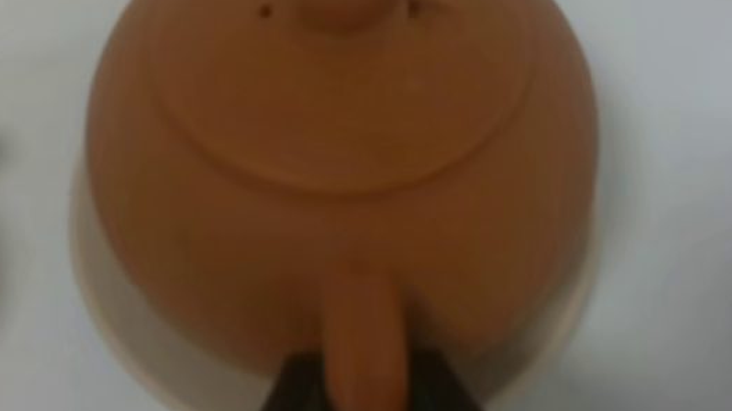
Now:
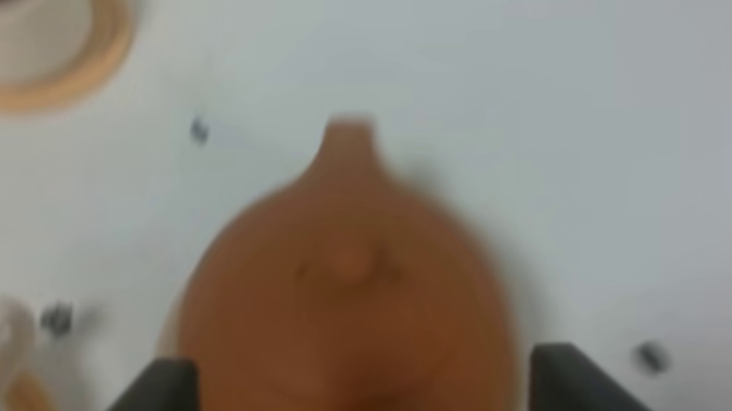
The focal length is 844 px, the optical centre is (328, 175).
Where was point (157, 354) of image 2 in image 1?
[74, 195]
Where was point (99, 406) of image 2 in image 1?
[1, 258]
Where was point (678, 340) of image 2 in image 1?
out of view
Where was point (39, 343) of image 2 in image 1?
out of view
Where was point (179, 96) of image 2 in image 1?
out of view
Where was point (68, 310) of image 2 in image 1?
out of view
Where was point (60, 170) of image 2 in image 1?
out of view
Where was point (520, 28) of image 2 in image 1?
out of view
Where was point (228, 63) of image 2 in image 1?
out of view
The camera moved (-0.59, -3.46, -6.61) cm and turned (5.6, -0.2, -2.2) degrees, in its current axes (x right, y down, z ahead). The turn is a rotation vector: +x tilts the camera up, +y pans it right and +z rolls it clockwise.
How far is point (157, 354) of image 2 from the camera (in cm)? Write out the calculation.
In image 1: (74, 195)
Lens distortion: small
With the camera's turn undone = (74, 195) rotated by (-5.6, 0.2, 2.2) degrees = (73, 268)
Shift in y = 268 - 354 = -86 px
Pixels from centre = 268 - 175 = 93 px
Depth = (focal length × move down - pixels from centre × move ahead) / shift = (844 × (-3.46) - 93 × (-6.61)) / (-86) = (-2920.24 - (-614.73)) / (-86) = -2305.51 / (-86) = 26.8 cm
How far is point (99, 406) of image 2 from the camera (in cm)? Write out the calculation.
In image 1: (1, 258)
Lens distortion: small
With the camera's turn undone = (1, 258) rotated by (-5.6, 0.2, 2.2) degrees = (-5, 329)
Shift in x = -5 - 99 = -104 px
Pixels from centre = -5 - 328 = -333 px
Depth = (focal length × move right - pixels from centre × move ahead) / shift = (844 × (-0.59) - (-333) × (-6.61)) / (-104) = (-497.96 - 2201.13) / (-104) = -2699.09 / (-104) = 26.0 cm
